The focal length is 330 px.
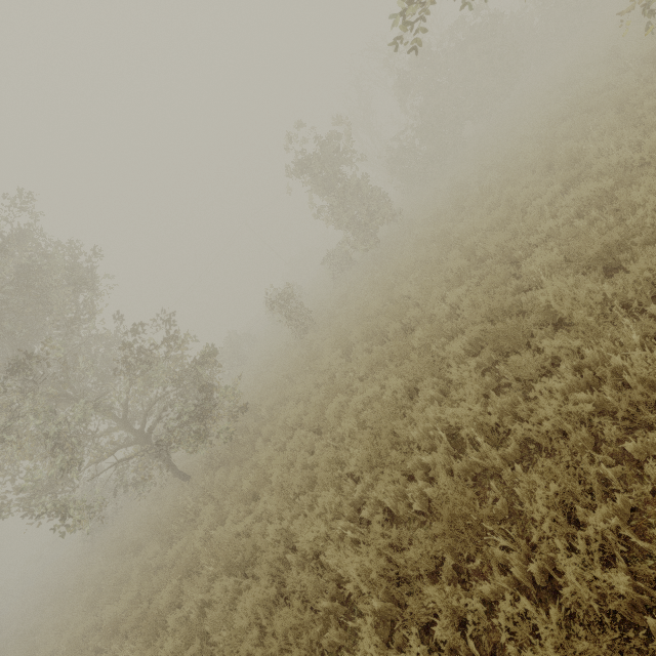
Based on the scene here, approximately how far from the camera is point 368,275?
16.5 meters

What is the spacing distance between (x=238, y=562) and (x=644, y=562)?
6.58 metres

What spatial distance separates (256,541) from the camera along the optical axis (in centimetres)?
637

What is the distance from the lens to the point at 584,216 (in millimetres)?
6047

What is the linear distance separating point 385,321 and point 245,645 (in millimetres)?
7242

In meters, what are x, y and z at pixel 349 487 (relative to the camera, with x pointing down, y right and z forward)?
(2.72, 0.36, 5.60)

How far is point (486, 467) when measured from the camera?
416 cm

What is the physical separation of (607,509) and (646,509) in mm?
386

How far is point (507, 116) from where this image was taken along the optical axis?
1794cm

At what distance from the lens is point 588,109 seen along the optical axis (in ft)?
31.7

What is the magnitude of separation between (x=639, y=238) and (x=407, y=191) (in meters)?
20.1

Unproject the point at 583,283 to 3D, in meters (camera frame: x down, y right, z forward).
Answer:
(-0.64, 3.66, 4.69)

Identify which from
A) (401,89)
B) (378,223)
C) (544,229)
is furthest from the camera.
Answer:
(401,89)

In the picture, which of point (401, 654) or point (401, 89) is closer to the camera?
point (401, 654)

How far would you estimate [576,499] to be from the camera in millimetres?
3236

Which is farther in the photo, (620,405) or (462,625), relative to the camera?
(620,405)

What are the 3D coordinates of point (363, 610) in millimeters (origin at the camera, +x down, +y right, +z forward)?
(3266, 409, 3793)

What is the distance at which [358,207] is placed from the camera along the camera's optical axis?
17891mm

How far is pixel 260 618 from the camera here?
4.94 meters

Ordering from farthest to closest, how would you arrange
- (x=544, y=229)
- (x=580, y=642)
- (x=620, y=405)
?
(x=544, y=229) → (x=620, y=405) → (x=580, y=642)

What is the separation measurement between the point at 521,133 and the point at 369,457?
14.8m

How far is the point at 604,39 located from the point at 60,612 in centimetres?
3285

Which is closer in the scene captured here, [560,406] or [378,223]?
[560,406]
